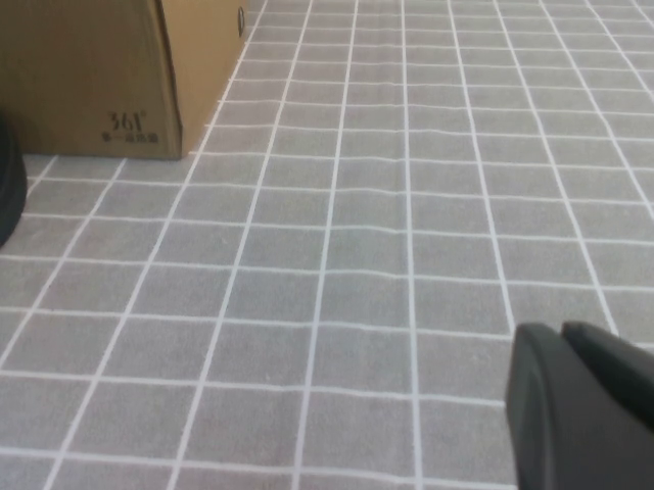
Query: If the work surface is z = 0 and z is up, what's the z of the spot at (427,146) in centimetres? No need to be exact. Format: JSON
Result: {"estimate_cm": 0}
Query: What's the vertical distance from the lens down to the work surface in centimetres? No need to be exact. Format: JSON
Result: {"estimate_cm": 22}
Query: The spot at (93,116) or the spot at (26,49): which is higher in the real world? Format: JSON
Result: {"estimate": "spot at (26,49)"}
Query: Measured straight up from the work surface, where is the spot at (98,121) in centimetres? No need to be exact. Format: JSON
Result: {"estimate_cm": 3}
